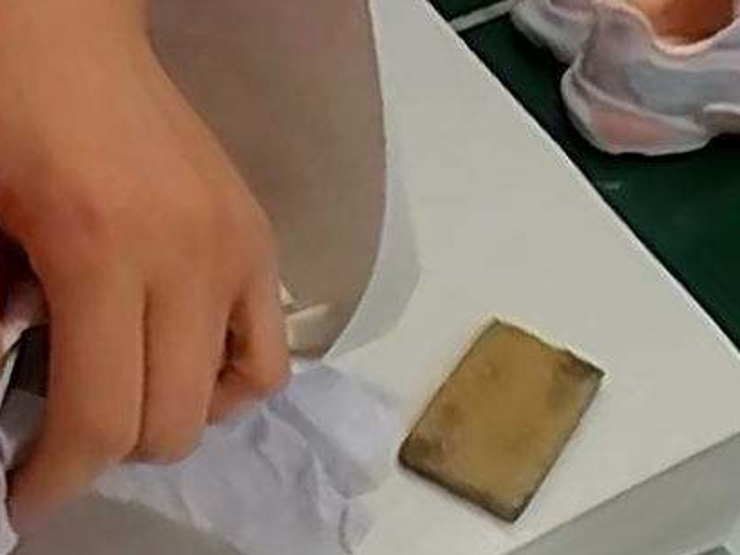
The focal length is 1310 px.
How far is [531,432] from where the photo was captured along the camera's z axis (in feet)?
1.60

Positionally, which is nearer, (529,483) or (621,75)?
(529,483)

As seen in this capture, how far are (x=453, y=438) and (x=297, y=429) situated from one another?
9.7 centimetres

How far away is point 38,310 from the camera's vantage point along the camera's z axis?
0.909 feet

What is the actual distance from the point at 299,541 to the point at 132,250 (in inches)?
7.22

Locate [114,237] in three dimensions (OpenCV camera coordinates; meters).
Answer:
(-0.051, -0.008, 0.271)

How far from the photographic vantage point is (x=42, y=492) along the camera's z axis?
278 millimetres

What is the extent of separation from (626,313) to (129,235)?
0.33 meters

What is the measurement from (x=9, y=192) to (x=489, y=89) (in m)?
0.37

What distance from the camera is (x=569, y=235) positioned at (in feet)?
1.91

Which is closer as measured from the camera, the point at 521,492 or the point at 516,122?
the point at 521,492

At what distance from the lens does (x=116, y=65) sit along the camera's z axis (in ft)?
1.02

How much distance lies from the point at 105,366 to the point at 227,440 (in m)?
0.14

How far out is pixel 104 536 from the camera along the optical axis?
466 mm

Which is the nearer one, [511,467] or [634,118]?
[511,467]

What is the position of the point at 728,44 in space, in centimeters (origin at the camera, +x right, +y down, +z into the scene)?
(19.7, -12.9, 71.1)

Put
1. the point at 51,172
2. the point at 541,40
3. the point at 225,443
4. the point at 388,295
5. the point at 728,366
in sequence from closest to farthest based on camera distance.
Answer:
the point at 51,172 < the point at 388,295 < the point at 225,443 < the point at 728,366 < the point at 541,40

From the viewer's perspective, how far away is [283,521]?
1.405ft

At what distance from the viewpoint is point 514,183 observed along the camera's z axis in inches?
23.74

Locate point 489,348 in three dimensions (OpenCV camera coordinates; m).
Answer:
(0.047, 0.028, 0.514)

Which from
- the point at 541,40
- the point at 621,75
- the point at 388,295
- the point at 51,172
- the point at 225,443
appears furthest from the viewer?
the point at 541,40

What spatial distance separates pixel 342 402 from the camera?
0.42 meters

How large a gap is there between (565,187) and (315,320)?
0.27 meters
